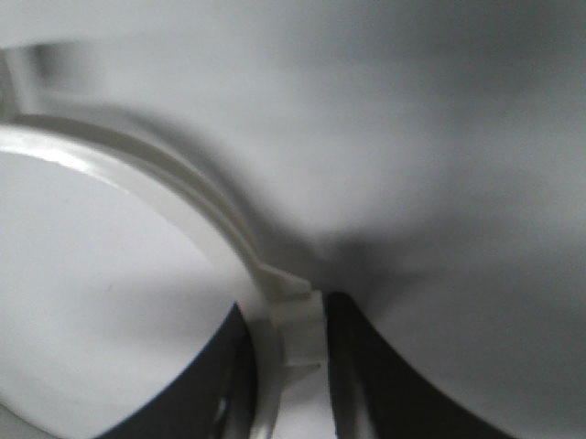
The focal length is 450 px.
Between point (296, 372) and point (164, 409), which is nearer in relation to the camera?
point (164, 409)

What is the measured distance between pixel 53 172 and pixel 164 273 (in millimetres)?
38

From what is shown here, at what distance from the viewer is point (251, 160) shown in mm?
113

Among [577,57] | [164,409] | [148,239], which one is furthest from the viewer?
[148,239]

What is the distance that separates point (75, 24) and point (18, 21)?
0.014m

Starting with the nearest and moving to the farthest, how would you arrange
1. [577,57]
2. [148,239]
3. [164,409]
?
[164,409] → [577,57] → [148,239]

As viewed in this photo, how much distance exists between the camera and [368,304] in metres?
0.119

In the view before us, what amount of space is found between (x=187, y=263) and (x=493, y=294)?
79 millimetres

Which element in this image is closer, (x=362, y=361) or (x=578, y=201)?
(x=362, y=361)

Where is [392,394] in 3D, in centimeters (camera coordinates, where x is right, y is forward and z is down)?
(1.6, 7.1, 2.9)

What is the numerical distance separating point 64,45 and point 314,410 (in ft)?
0.331

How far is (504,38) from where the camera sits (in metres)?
0.097

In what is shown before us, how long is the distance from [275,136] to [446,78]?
4.1 cm

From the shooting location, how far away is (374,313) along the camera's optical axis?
120 mm

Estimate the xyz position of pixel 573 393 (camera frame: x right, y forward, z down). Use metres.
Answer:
(0.074, 0.119, 0.048)

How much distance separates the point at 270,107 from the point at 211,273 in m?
0.046

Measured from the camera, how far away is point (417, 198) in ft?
0.360

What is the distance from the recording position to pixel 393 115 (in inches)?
4.13

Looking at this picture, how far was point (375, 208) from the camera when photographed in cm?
11.2

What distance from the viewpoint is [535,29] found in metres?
0.096

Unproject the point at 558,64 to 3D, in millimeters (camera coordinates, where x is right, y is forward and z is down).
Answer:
(57, 97, -31)

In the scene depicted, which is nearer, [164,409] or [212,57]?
[164,409]

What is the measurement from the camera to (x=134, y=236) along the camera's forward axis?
4.72 inches
